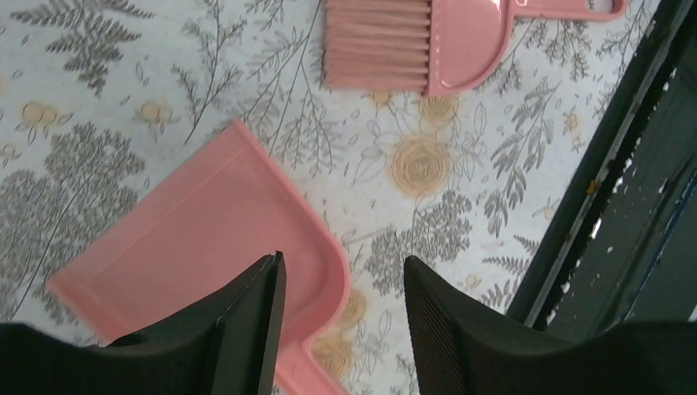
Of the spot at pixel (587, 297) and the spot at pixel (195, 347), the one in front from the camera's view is the spot at pixel (195, 347).
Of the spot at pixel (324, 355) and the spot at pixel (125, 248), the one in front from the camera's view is the spot at pixel (125, 248).
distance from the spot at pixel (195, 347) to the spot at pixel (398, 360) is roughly 25.6 centimetres
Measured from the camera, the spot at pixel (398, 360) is 29.6 centimetres away.
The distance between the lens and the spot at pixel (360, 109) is 25.7 centimetres.
